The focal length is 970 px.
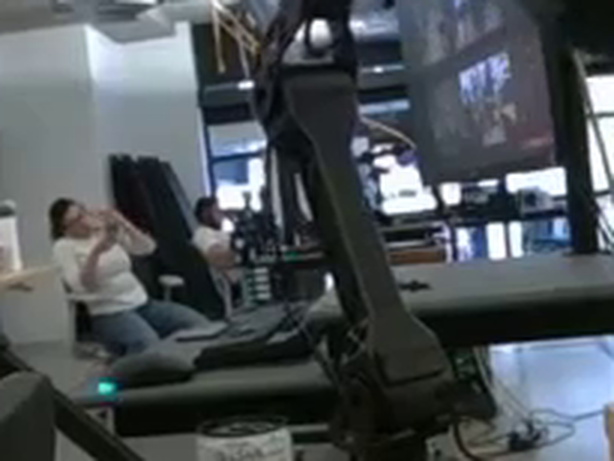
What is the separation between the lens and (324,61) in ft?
2.651

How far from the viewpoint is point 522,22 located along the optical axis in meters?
1.230

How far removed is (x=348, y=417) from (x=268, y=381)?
1.549 feet

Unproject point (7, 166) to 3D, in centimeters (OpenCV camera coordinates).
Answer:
(-158.2, -33.8, 517.6)

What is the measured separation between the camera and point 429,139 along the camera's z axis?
1.594 m

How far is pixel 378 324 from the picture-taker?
0.754m

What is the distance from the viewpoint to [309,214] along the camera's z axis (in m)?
0.813

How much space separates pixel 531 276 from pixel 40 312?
2890mm

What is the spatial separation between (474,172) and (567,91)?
0.245 meters

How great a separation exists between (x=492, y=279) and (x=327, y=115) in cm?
60.5

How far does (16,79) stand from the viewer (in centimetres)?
520.5

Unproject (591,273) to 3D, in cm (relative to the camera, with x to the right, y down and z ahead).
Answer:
(37.5, 5.8, 128.9)

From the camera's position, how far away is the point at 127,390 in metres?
1.290

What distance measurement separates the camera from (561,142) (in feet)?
3.978

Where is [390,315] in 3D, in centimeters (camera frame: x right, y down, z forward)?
(6.5, 6.6, 76.1)

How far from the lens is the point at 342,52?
81.0 cm

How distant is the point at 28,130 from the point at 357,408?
4725 mm
